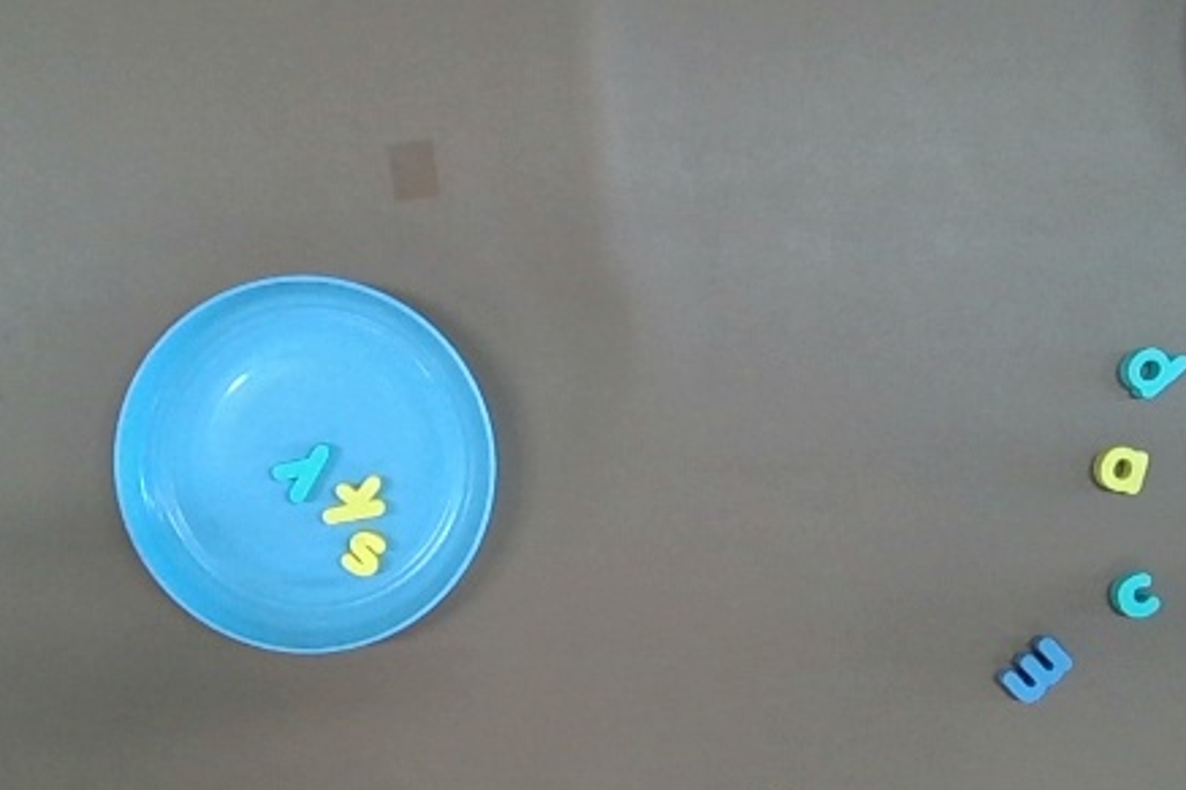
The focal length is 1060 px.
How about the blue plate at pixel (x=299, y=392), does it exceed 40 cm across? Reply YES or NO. NO.
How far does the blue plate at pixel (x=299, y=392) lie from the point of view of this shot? Its depth is about 56.0 cm.
